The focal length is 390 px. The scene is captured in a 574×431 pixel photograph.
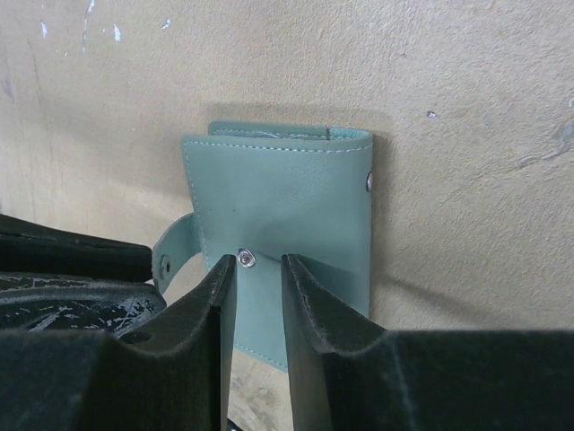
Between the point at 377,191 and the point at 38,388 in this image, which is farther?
the point at 377,191

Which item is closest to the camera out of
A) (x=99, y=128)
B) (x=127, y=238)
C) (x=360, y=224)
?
(x=360, y=224)

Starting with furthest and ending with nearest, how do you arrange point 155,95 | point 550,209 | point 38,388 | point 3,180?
point 3,180 > point 155,95 > point 550,209 > point 38,388

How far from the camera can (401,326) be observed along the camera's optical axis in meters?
0.152

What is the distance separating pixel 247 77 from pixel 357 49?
46 millimetres

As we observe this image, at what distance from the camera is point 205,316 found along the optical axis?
85mm

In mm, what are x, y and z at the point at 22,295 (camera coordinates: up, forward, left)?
(-25, 115, 82)

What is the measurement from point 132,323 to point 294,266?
63 millimetres

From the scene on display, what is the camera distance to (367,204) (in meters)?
0.133

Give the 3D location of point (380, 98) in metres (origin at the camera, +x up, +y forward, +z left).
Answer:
(0.037, 0.125, -0.029)

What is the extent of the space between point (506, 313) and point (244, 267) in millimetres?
95

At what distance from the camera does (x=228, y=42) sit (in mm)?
150

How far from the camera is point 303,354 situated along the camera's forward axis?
0.080 metres

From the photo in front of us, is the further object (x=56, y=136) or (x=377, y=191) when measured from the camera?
(x=56, y=136)

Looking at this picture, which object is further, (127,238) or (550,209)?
(127,238)

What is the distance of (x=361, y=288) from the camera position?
14.4cm

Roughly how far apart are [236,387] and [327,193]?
16.5 centimetres

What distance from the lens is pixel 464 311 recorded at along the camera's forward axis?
13.5 centimetres

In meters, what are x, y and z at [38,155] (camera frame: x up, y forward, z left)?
(0.045, 0.284, 0.189)

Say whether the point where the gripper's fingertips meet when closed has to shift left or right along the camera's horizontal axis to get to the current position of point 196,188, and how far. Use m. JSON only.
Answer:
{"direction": "left", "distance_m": 0.027}

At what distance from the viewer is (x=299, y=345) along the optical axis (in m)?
0.092

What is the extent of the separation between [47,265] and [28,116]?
182 mm

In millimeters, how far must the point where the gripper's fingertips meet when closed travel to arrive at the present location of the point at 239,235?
16

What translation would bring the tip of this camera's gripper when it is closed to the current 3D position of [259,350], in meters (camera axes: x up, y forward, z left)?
(-0.045, 0.031, 0.002)

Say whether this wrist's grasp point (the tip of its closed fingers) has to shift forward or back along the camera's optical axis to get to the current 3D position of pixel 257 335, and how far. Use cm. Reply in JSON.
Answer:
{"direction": "forward", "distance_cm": 2.7}

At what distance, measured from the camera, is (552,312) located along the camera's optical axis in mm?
120

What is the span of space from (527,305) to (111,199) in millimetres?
225
